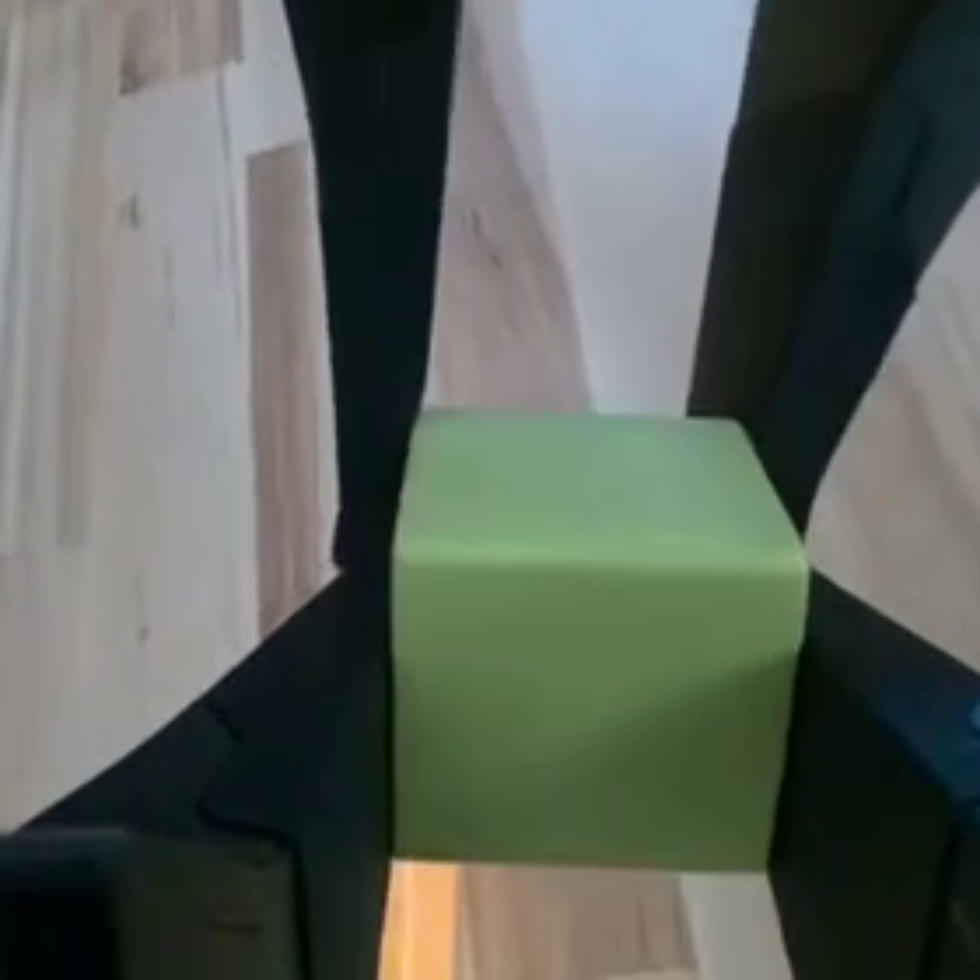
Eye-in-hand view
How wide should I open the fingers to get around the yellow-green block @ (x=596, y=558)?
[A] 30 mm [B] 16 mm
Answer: [A]
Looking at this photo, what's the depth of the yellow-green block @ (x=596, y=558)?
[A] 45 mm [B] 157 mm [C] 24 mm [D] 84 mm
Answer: [D]
